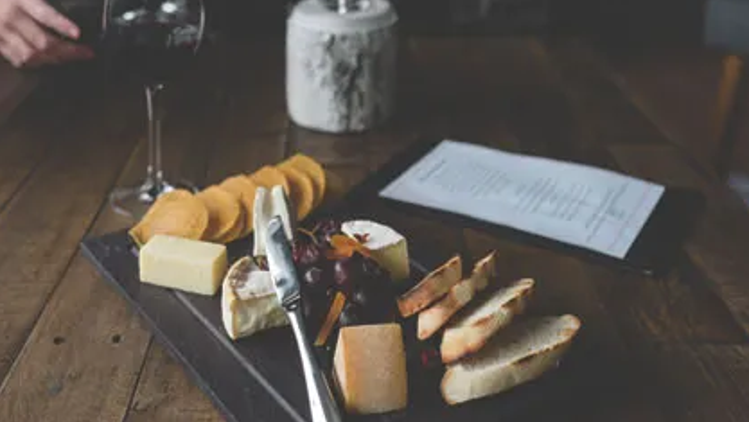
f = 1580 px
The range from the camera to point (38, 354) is 107 centimeters.
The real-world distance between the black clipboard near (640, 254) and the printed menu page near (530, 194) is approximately 13 centimeters.
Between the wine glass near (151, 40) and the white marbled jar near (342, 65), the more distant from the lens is the white marbled jar.
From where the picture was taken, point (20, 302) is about 113 centimeters away.
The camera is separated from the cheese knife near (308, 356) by 100 centimeters.
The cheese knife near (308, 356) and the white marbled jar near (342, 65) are 48 centimeters apart.
